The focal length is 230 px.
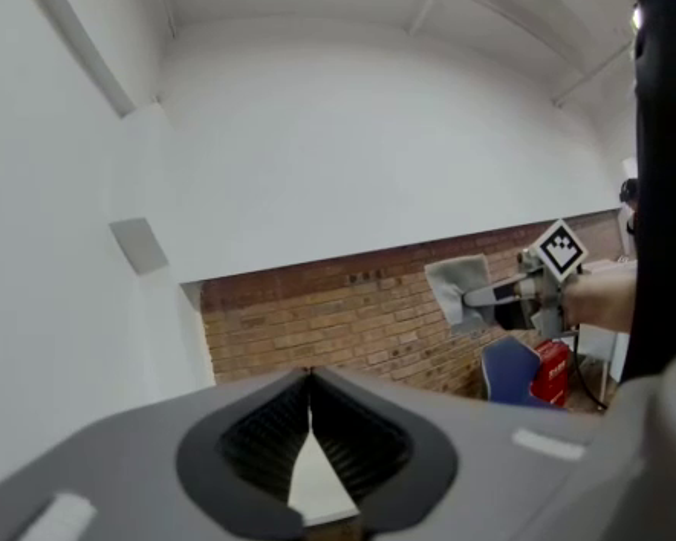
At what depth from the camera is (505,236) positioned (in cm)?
142.8

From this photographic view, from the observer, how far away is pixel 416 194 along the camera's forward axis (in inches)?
42.59

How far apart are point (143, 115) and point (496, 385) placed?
196.1 cm

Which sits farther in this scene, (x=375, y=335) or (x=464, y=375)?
(x=464, y=375)

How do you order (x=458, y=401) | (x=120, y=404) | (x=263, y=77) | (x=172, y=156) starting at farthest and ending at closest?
(x=263, y=77) > (x=172, y=156) > (x=120, y=404) > (x=458, y=401)

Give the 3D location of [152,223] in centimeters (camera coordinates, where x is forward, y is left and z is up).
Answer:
(60.1, 60.4, 15.2)

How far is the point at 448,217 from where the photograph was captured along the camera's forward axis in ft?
3.685

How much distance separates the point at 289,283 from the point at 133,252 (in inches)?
25.57

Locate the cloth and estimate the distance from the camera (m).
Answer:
(459,286), 0.365 m

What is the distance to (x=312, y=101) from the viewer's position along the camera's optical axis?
98.4 cm

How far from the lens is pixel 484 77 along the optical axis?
56.21 inches

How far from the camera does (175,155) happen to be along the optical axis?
0.783 meters

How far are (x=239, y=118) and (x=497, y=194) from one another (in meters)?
1.491

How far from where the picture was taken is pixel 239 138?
0.871m

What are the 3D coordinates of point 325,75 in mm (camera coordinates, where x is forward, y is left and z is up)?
(1020, 36, 1053)

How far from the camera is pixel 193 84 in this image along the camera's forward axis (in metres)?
0.817

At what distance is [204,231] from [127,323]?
446mm

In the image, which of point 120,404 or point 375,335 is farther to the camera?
point 375,335
